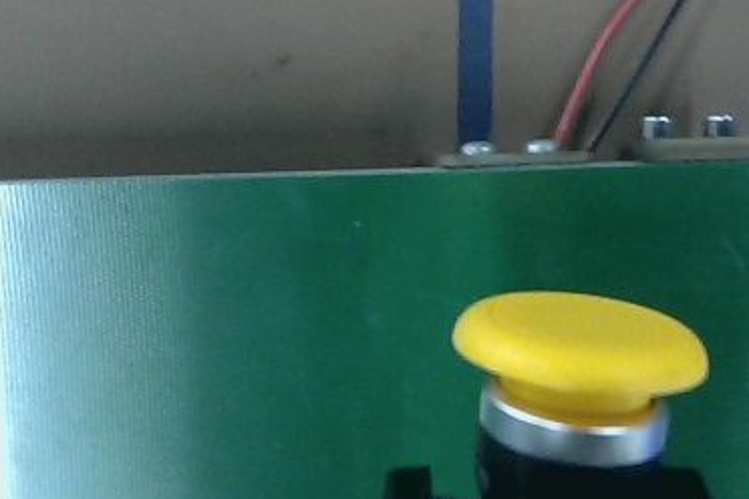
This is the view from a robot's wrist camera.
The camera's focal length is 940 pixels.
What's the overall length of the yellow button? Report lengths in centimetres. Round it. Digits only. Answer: 4
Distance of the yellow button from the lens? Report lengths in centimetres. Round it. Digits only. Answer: 15
